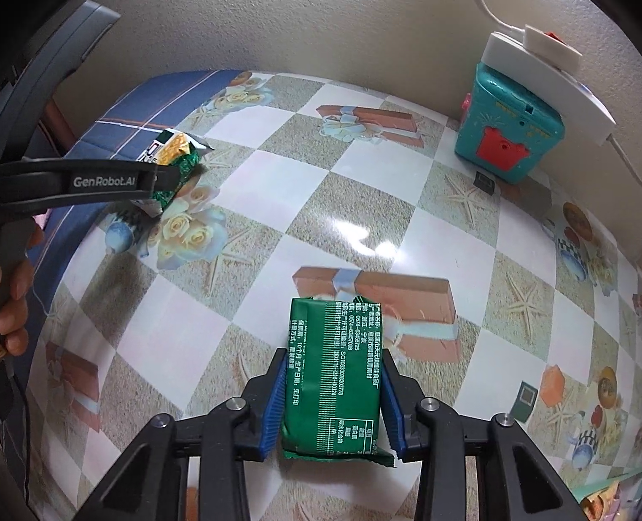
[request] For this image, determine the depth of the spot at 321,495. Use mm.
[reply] roughly 94 mm
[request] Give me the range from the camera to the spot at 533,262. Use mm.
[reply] roughly 151 mm
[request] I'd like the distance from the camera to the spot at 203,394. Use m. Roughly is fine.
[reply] roughly 0.12 m
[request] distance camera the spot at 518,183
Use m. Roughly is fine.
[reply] roughly 0.19 m
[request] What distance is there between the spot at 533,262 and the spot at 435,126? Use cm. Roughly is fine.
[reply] roughly 16 cm
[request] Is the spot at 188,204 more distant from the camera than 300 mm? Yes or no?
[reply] no
